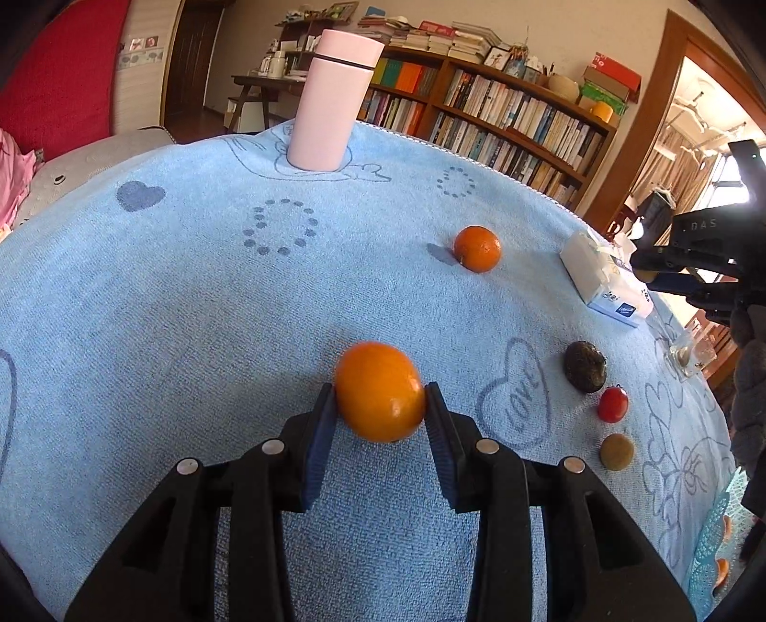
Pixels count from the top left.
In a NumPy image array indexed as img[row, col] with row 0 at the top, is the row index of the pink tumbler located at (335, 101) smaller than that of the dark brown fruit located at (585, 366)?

Yes.

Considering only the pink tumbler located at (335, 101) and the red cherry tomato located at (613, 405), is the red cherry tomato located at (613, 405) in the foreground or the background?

The foreground.

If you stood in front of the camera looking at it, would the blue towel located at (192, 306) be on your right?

Yes.

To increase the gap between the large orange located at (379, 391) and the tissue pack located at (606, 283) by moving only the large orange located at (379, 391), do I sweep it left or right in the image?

Left.

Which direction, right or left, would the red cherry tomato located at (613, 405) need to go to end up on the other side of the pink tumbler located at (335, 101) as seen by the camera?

Left.

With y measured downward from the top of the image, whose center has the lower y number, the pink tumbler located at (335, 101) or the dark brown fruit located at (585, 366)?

The pink tumbler.

